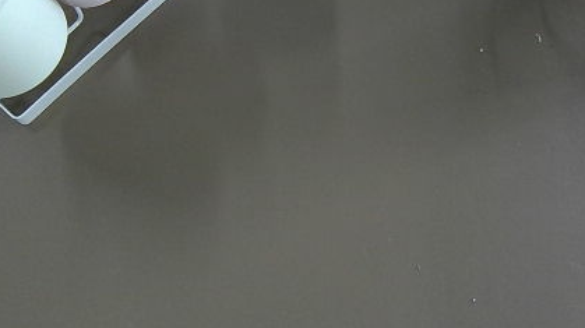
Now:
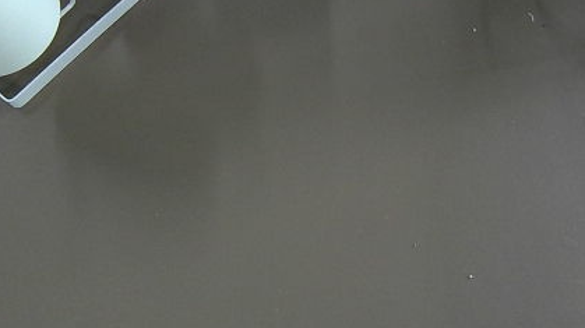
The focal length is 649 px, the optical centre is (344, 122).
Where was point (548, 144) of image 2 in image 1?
[553, 166]
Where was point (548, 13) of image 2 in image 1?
[555, 33]
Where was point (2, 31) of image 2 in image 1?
[10, 54]
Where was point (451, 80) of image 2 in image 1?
[457, 100]
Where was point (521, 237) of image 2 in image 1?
[525, 261]
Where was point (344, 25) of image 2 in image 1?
[350, 44]
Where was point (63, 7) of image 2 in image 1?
[71, 25]
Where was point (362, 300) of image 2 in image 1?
[364, 322]
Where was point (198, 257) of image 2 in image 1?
[203, 276]
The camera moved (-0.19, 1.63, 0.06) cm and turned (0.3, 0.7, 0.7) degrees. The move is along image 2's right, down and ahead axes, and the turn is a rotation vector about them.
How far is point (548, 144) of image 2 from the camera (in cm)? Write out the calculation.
Match in image 1: (553, 166)
Lens distortion: small
Corrected for the turn = (553, 166) rotated by (-0.3, -0.7, -0.7) degrees = (545, 167)
Shift in y = 167 - 144 = 23 px
Pixels from centre = 167 - 122 = 45 px
Depth = (focal length * move down - pixels from centre * move ahead) / shift = (649 * 1.63 - 45 * 0.06) / 23 = (1057.87 - 2.7) / 23 = 1055.17 / 23 = 45.9 cm
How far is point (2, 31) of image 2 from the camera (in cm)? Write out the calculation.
Match in image 1: (10, 54)
Lens distortion: small
Corrected for the turn = (10, 54) rotated by (-0.3, -0.7, -0.7) degrees = (-1, 61)
Shift in y = 61 - 31 = 30 px
Pixels from centre = 61 - 122 = -61 px
Depth = (focal length * move down - pixels from centre * move ahead) / shift = (649 * 1.63 - (-61) * 0.06) / 30 = (1057.87 - (-3.66)) / 30 = 1061.53 / 30 = 35.4 cm
